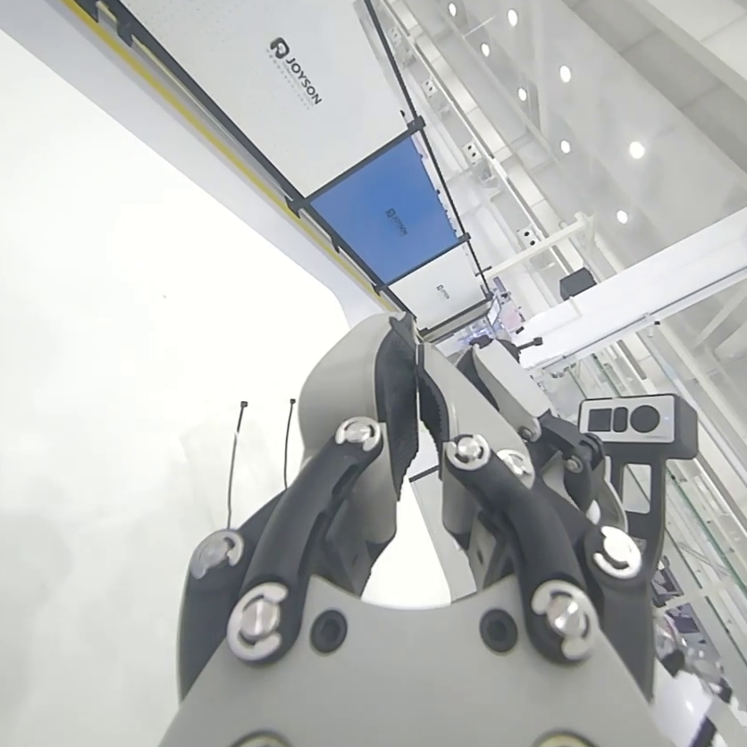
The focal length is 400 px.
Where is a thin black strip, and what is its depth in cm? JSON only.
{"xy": [418, 122], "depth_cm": 256.2}
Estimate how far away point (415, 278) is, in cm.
386.9
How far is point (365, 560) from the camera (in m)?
0.094
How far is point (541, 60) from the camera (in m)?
4.722
